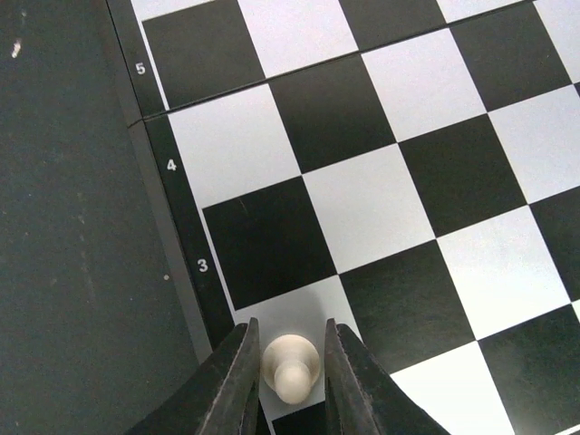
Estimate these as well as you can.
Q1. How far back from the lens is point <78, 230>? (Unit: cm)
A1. I'd say 11.7 cm.

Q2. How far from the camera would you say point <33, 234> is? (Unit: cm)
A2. Close to 11.6 cm.

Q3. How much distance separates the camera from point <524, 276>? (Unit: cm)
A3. Maybe 10.4 cm.

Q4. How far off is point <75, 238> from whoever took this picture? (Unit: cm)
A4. Roughly 11.6 cm from the viewpoint.

